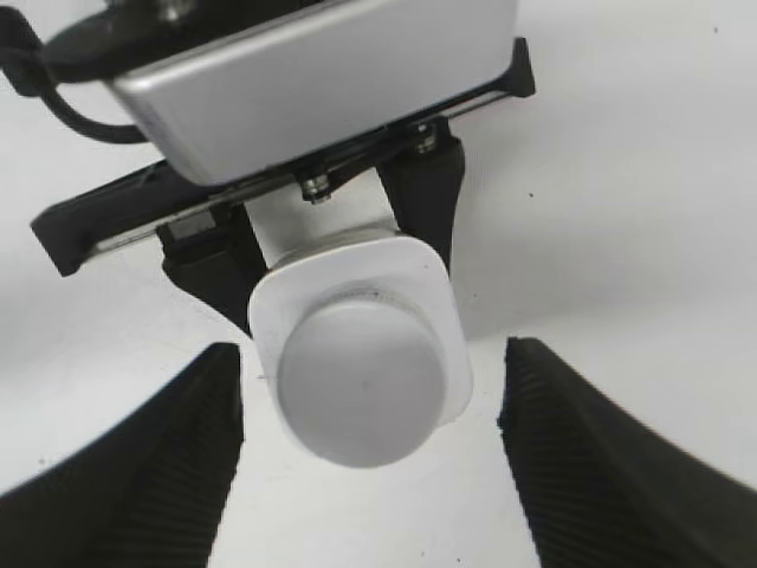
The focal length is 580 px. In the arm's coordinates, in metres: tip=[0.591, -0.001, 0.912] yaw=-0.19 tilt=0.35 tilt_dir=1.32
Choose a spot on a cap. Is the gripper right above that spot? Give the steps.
Cap: pixel (361, 391)
Spot straight below the gripper: (374, 370)
Offset right in the picture: about -0.002 m
Offset up in the picture: about -0.004 m
Picture right, in the arm's axes = (cos(yaw), sin(yaw)) = (cos(-0.19), sin(-0.19)) = (0.982, -0.189)
Picture up, in the arm's axes = (-sin(yaw), cos(yaw)) = (0.189, 0.982)
Move = offset right * picture right + offset up * picture up = -0.002 * (0.982, -0.189) + (-0.004) * (0.189, 0.982) = (-0.003, -0.004) m
New position = tip + move = (0.591, -0.001) + (-0.003, -0.004) = (0.588, -0.005) m
Distance to move = sqrt((-0.003)^2 + (-0.004)^2) = 0.005 m
Lined up (within 0.02 m)? 0.005 < 0.02, so yes
